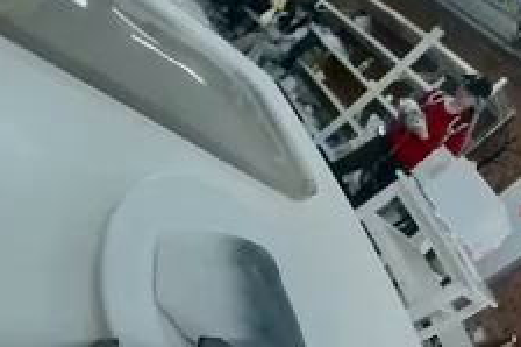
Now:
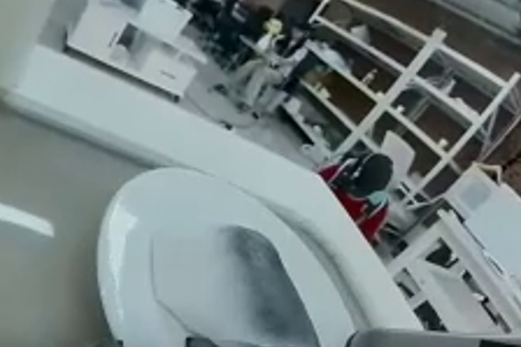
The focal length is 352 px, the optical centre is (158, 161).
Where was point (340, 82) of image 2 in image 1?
[336, 66]
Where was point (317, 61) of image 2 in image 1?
[317, 43]
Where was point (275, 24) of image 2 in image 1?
[280, 0]
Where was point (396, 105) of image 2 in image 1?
[386, 94]
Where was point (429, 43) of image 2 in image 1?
[425, 39]
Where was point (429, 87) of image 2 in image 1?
[420, 81]
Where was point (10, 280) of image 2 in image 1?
out of view
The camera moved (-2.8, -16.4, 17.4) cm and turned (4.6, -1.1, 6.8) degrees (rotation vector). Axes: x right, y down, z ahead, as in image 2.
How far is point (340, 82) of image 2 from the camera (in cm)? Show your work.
In image 1: (336, 66)
Lens distortion: too large to triangulate
Depth by eye: about 408.5 cm
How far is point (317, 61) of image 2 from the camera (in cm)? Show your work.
In image 1: (317, 43)
Lens distortion: too large to triangulate
Depth by eye: about 416.4 cm
